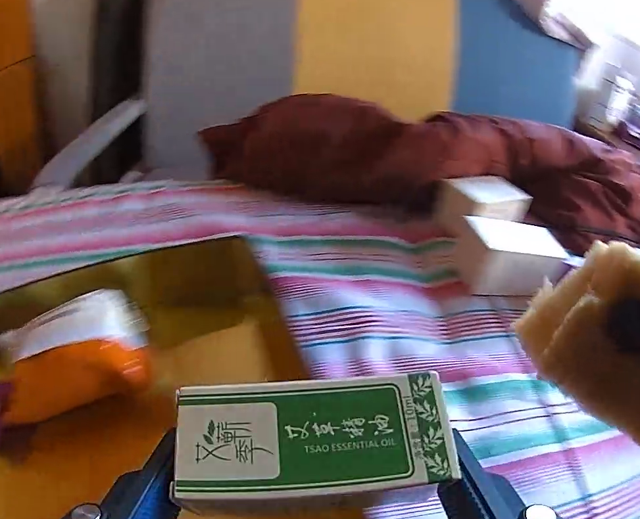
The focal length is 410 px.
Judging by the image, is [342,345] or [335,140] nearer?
[342,345]

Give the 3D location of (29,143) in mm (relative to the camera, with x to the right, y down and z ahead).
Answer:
(-926, -418, 1027)

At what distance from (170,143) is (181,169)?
0.258ft

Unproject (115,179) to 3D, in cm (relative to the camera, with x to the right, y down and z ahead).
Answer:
(-54.6, -23.4, 98.0)

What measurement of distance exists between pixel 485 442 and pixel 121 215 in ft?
1.399

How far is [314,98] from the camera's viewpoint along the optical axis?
19.89 inches

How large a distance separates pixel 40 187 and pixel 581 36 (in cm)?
129.7

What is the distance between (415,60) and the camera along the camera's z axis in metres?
0.874

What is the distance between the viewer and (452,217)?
41.1 cm

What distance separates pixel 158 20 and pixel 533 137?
0.879 metres

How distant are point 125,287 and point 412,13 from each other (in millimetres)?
902

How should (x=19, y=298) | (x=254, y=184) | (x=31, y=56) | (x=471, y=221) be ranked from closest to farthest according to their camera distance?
(x=19, y=298) → (x=471, y=221) → (x=254, y=184) → (x=31, y=56)

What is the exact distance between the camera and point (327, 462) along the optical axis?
0.081 metres

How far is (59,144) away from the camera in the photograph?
1199 mm

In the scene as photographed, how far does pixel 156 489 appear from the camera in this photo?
0.076 metres

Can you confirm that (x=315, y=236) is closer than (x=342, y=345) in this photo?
No

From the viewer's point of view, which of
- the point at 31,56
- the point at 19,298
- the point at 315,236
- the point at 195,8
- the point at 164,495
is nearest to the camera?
the point at 164,495

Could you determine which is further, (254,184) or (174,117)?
(174,117)

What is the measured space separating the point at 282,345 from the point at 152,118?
2.939 ft

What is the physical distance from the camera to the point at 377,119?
16.48 inches

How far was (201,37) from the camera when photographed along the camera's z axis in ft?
2.769

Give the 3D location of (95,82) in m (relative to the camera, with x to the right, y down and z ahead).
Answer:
(-0.612, -0.518, 0.922)

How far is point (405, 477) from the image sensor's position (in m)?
0.078
